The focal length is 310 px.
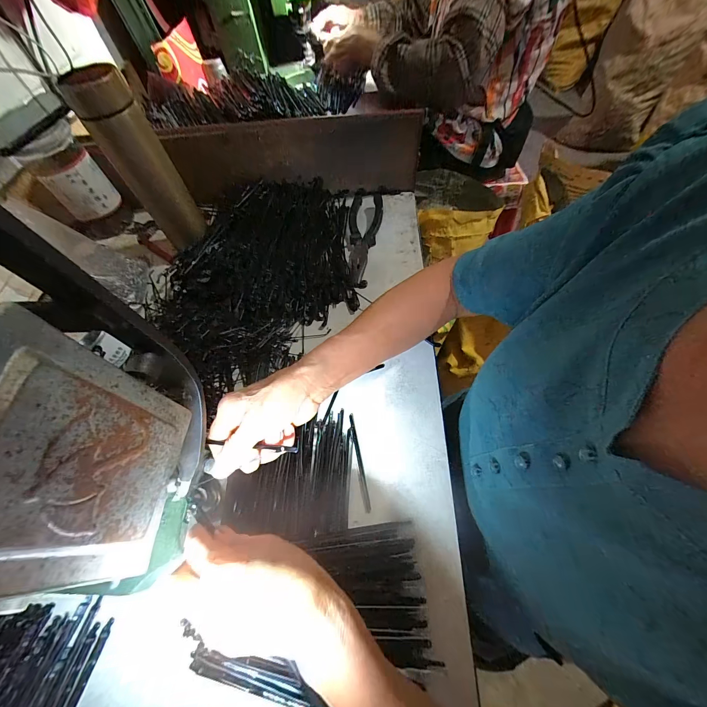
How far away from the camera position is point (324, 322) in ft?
1.36

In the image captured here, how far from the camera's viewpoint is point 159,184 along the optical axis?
404mm

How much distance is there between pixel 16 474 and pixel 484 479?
0.29 m

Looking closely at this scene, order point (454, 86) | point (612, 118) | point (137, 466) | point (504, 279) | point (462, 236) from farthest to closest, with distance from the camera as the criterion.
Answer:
1. point (612, 118)
2. point (454, 86)
3. point (462, 236)
4. point (504, 279)
5. point (137, 466)

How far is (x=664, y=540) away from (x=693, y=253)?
0.488 ft

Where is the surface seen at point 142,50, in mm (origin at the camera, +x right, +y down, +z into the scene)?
(-433, -619, 630)

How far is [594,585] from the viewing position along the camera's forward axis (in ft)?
0.59

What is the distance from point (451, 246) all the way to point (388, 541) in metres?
0.49

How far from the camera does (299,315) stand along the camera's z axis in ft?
1.39

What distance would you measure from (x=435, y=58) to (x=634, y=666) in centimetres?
86.2

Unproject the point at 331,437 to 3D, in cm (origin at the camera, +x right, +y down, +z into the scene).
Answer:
(-2.4, 9.2, 33.7)

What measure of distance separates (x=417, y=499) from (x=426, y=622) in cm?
9.2

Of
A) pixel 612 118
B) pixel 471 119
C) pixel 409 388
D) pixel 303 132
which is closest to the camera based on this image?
pixel 409 388

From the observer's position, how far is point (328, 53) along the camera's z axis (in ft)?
2.29

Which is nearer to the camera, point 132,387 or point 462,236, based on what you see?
point 132,387

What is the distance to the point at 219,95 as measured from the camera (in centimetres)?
64.4

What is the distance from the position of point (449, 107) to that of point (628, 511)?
896 mm

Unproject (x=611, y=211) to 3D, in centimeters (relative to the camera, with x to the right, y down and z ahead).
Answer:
(16.8, -9.2, 20.0)

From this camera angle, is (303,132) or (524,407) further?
(303,132)

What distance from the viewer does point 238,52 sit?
2.444 ft

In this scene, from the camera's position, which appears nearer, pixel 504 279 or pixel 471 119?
pixel 504 279

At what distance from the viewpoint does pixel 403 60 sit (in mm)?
611

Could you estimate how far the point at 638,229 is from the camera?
18.6cm
